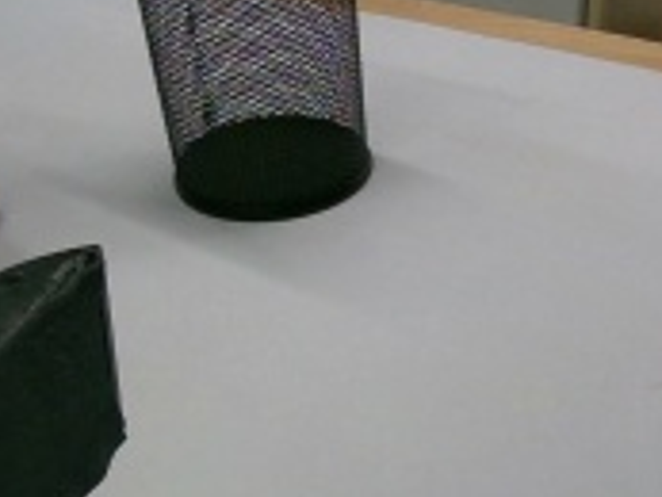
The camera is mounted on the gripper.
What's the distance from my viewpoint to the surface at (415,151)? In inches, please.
Roughly 14.4 in from the viewpoint.
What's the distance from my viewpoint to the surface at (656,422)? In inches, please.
Roughly 8.7 in from the viewpoint.
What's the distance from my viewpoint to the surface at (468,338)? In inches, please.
Roughly 10.2 in from the viewpoint.
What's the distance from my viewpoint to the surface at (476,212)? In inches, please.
Roughly 12.6 in from the viewpoint.
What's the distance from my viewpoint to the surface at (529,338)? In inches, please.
Roughly 10.1 in from the viewpoint.
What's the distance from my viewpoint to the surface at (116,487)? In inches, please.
Roughly 8.7 in from the viewpoint.
